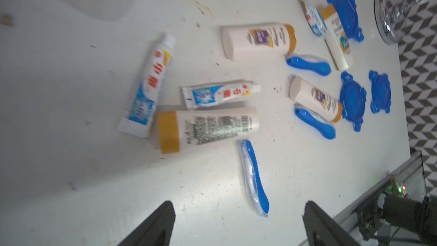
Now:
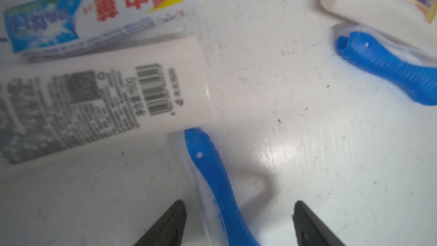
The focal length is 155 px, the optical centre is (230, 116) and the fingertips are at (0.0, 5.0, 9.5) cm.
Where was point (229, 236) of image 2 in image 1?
[256, 188]
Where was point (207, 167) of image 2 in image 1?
[251, 155]
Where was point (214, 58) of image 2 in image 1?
[256, 113]
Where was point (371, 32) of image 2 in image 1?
[306, 109]
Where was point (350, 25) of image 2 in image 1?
[300, 104]
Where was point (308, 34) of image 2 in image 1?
[285, 106]
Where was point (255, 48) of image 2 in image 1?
[267, 110]
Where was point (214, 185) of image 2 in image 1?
[253, 163]
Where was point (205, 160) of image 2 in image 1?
[250, 152]
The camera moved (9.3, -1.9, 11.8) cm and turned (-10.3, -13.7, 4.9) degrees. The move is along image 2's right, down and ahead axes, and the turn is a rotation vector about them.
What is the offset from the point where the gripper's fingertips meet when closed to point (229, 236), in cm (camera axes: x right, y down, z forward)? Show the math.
Same point in image 1: (256, 188)
Lens distortion: small
Corrected for the turn = (256, 188) rotated by (10.3, 13.7, -4.9) degrees = (299, 156)
Parallax in y = 156 - 236 = -80 px
Pixels from centre = 156 - 116 = 40 px
Depth = (focal length × move down - pixels from centre × move ahead) / parallax = (155 × (-1.9) - 40 × 11.8) / (-80) = (-294.5 - 472) / (-80) = -766.5 / (-80) = 9.6 cm
Right of the camera ≈ -0.1 cm
Down from the camera ≈ 6.9 cm
Offset = (right, down, depth) - fingertips = (-0.1, 6.9, 9.6) - (0.0, 5.0, 9.5) = (-0.1, 1.9, 0.1) cm
Would the fingertips close on that exact spot? maybe
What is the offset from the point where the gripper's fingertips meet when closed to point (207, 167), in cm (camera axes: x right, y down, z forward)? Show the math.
Same point in image 1: (251, 155)
Lens distortion: small
Corrected for the turn = (251, 155) rotated by (10.3, 13.7, -4.9) degrees = (292, 124)
Parallax in x = 292 - 207 = 85 px
Pixels from centre = 292 - 230 = 62 px
Depth = (focal length × move right - pixels from centre × move ahead) / parallax = (155 × 9.3 - 62 × 11.8) / 85 = (1441.5 - 731.6) / 85 = 709.9 / 85 = 8.4 cm
Right of the camera = (x - centre x) × depth / focal length = (207 - 230) × 8.4 / 155 = -1.2 cm
Down from the camera = (y - centre y) × depth / focal length = (167 - 116) × 8.4 / 155 = 2.8 cm
Offset = (right, down, depth) - fingertips = (-1.2, 2.8, 8.4) - (0.0, 5.0, 9.5) = (-1.2, -2.2, -1.1) cm
Would the fingertips close on that exact spot? no
